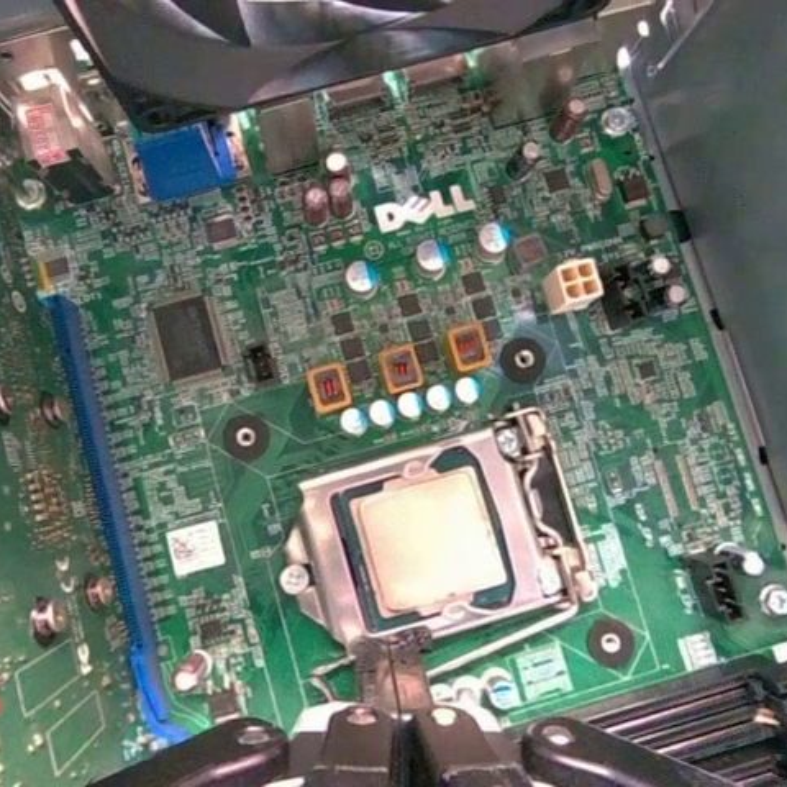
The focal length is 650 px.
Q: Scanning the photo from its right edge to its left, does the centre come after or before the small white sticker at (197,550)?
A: Before
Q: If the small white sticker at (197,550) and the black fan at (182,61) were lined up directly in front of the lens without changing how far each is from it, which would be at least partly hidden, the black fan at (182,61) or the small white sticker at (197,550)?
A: The small white sticker
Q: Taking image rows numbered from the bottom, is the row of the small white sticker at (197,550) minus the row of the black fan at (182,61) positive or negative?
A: Negative
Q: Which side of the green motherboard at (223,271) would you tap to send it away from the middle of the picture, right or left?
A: Right
